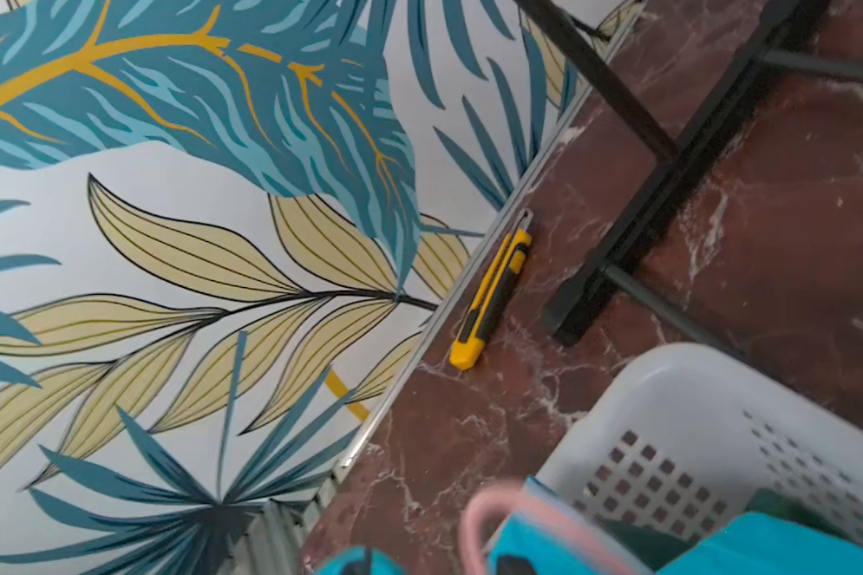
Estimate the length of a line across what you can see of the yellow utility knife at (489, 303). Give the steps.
Physical span ≈ 15.7 cm
Opposite edges: (459, 368), (532, 214)
Span in pixels = √((532 − 459)² + (368 − 214)²) = 170 px
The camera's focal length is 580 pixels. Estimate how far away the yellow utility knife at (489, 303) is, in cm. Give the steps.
Distance = focal length × physical span / span in pixels = 580 × 15.7 / 170 = 53.6 cm
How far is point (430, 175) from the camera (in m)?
0.66
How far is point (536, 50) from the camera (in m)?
0.68
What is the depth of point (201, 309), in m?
0.59
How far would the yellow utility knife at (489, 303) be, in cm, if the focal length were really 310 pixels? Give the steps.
Distance = focal length × physical span / span in pixels = 310 × 15.7 / 170 = 28.6 cm
